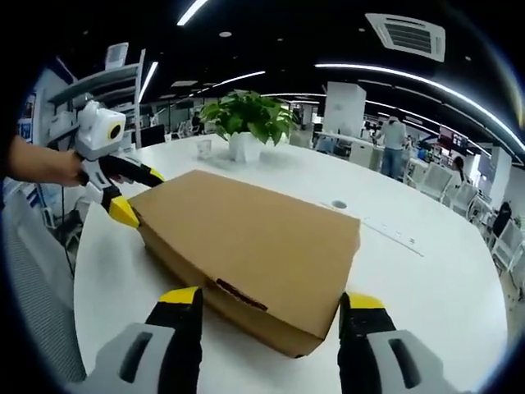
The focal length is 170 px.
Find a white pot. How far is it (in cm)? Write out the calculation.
Location: (244, 147)
Endpoints: (229, 147), (262, 147)
Apparent size = 262 - 229 = 33 px
True size ~ 13.8 cm
Depth = focal length * true size / apparent size = 170 * 13.8 / 33 = 71.1 cm
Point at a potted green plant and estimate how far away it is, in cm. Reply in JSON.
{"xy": [248, 119], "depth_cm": 57.1}
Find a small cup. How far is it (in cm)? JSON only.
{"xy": [203, 145], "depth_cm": 70.6}
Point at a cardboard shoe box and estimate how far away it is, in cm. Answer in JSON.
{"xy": [268, 254], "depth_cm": 13.1}
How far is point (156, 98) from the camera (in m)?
4.405
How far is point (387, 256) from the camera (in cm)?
26.1
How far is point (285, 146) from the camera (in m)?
1.109
